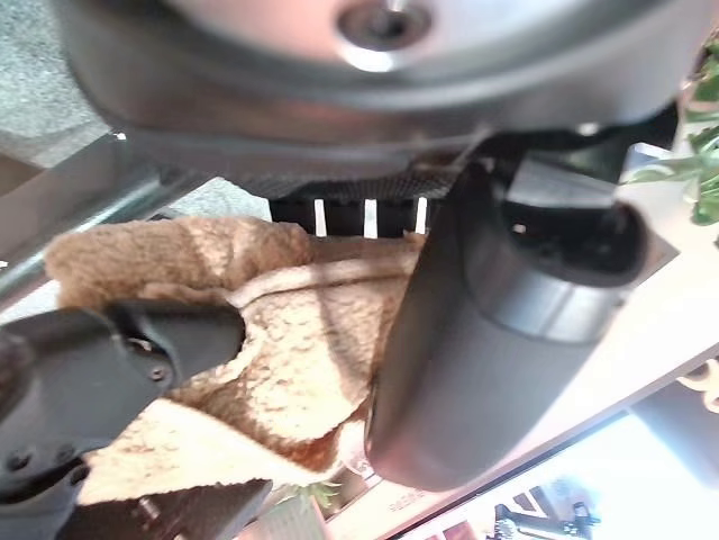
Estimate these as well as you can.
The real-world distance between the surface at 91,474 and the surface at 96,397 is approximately three centimetres.
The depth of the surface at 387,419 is eight centimetres.
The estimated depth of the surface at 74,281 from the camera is ten centimetres.
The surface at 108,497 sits ten centimetres from the camera.
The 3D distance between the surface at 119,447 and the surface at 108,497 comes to two centimetres.
